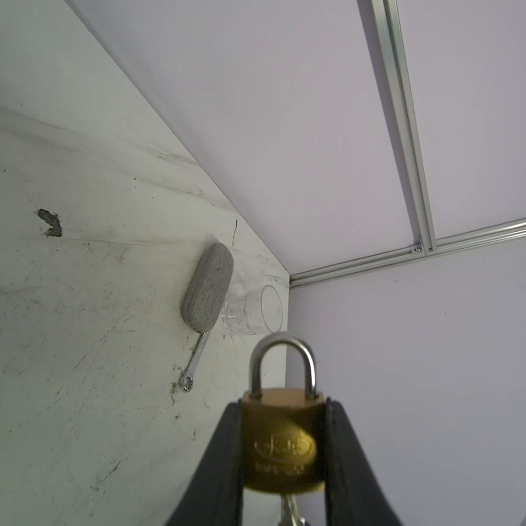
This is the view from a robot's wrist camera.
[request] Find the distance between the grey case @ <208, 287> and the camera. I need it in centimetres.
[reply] 50.6 centimetres.
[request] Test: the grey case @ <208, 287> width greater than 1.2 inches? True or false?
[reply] True.
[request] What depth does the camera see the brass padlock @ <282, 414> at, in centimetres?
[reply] 8.0 centimetres.
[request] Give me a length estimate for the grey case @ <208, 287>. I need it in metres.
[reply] 0.152 metres.
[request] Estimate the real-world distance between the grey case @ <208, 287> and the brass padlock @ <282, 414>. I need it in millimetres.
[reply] 444 millimetres.
